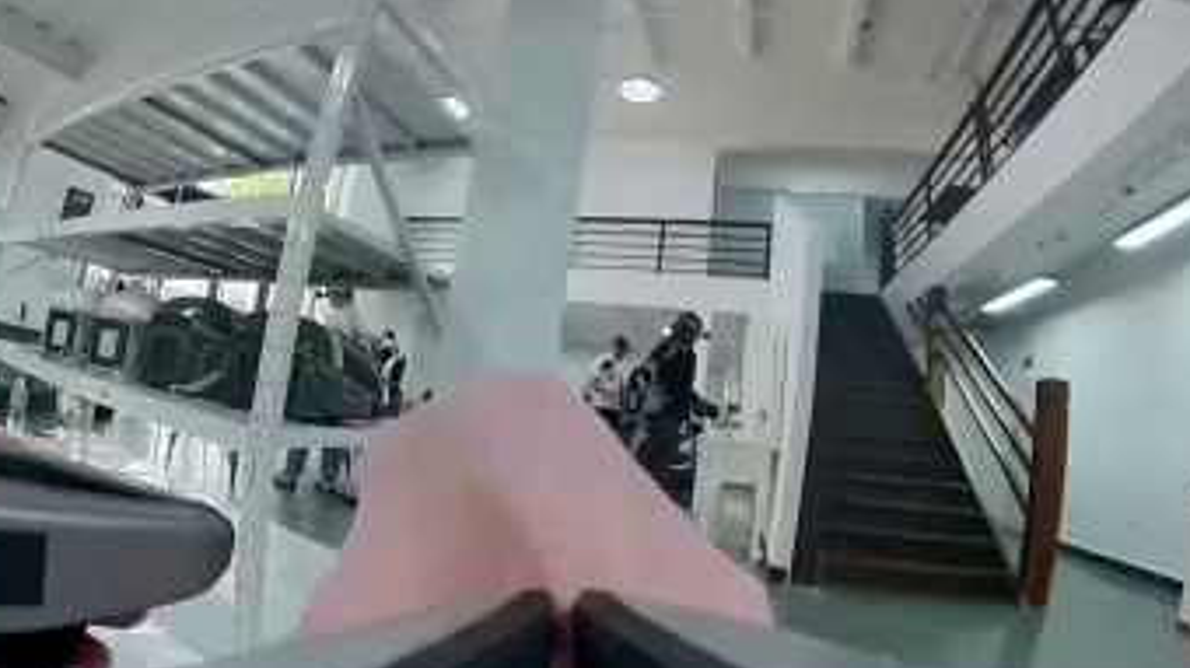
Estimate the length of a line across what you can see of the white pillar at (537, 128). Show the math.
Real span: about 28.5 cm
Edges: (478, 120), (585, 136)
Span in the image = sqrt((585 - 478)^2 + (136 - 120)^2) = 108 px
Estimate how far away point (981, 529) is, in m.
2.736
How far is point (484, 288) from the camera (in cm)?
122.6
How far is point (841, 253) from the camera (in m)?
5.881
